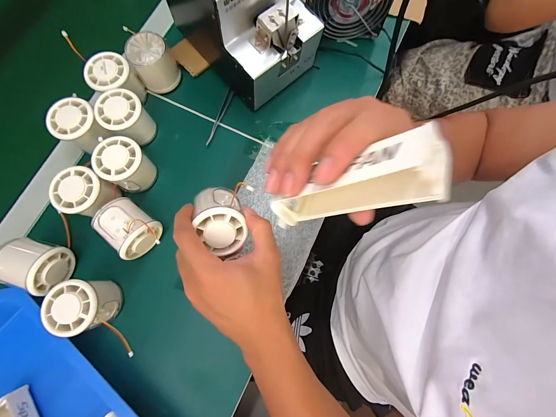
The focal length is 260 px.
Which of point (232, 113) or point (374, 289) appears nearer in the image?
point (374, 289)

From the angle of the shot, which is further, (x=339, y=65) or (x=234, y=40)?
(x=339, y=65)

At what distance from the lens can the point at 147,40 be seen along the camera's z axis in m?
0.36

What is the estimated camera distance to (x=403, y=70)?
697mm

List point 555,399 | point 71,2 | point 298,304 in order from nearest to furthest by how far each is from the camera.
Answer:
point 555,399
point 298,304
point 71,2

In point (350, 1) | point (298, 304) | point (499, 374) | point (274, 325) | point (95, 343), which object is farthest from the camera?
point (298, 304)

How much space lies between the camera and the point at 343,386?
1.494ft

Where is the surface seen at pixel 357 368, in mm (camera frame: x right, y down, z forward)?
(128, 257, 424)

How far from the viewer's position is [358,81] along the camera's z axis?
422 millimetres

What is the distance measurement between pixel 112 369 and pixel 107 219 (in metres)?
0.17

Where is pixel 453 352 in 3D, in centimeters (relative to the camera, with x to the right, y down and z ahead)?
(14.6, 12.0, 22.0)

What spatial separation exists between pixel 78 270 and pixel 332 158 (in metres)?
0.36

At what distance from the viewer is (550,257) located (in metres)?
0.19

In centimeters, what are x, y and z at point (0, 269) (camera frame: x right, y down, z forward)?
(-32.3, 7.0, 30.6)

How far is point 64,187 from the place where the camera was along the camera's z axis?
31.0 cm

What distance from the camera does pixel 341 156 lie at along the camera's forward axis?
5.50 inches

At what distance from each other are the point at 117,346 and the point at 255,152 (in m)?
0.30

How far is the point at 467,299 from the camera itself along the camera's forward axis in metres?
0.24

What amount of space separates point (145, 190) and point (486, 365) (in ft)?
1.33

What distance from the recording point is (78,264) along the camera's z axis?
0.34 meters

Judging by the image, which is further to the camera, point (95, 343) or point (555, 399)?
point (95, 343)

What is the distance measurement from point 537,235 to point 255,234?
0.23 m

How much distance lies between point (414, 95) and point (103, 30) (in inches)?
39.11
